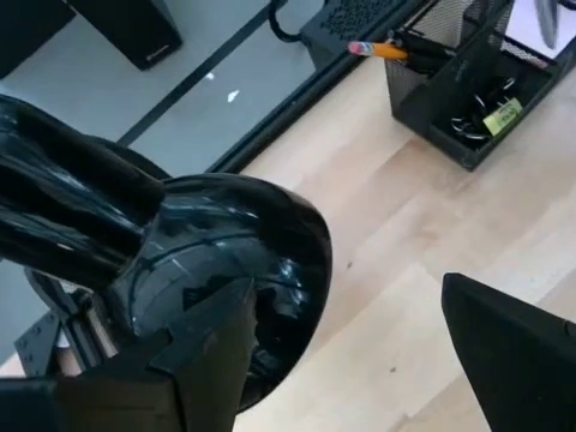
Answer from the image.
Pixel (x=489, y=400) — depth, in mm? 81 millimetres.
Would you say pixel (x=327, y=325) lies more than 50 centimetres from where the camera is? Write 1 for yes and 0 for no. 0
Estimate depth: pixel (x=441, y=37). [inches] 14.1 inches.
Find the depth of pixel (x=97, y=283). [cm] 15.9 centimetres.
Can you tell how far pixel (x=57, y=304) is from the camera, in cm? 42.5 centimetres.
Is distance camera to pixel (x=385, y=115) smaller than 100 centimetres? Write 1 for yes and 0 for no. 1
